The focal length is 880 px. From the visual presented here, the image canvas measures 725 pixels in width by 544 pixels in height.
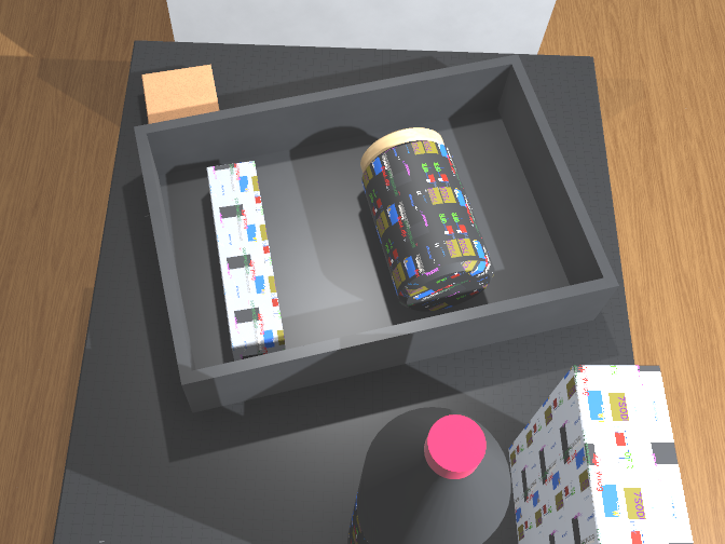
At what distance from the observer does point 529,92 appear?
2.795 feet

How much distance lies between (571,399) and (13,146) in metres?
1.310

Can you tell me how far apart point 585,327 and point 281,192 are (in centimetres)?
32.0

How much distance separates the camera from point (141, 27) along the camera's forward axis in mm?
1730

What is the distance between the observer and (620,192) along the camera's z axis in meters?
1.616

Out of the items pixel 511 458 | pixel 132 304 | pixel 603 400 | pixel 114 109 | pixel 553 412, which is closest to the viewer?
pixel 603 400

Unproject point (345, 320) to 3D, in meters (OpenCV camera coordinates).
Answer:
(-0.016, 0.045, 0.814)

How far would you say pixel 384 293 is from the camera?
32.60 inches

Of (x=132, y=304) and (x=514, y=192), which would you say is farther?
(x=514, y=192)

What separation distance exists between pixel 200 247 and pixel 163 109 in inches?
5.94

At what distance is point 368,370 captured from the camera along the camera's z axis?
31.16 inches

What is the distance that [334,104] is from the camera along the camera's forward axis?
2.777 ft

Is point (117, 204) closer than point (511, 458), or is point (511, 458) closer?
point (511, 458)

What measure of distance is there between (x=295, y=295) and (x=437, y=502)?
37.5cm

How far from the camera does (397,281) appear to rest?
0.774 meters

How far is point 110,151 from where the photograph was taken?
159.7 cm

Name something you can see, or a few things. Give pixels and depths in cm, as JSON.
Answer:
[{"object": "bottle", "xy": [431, 481], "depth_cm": 47.0}, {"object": "jar", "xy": [424, 220], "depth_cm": 76.4}, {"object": "box", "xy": [245, 261], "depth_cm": 78.8}]

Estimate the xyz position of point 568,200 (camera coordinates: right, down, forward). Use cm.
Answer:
(18.6, -6.5, 80.5)
